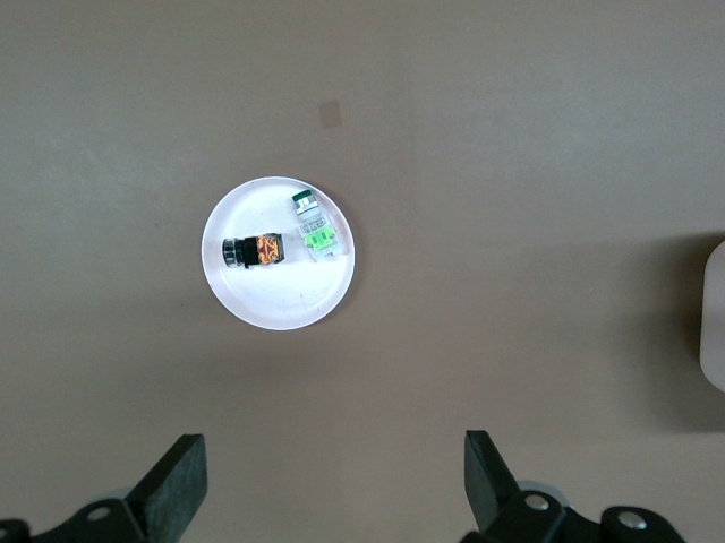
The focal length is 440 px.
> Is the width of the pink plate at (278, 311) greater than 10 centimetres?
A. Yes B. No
A. Yes
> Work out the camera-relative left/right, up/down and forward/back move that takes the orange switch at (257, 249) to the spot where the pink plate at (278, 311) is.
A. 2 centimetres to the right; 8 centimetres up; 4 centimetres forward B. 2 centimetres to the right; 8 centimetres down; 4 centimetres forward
B. 2 centimetres to the right; 8 centimetres down; 4 centimetres forward
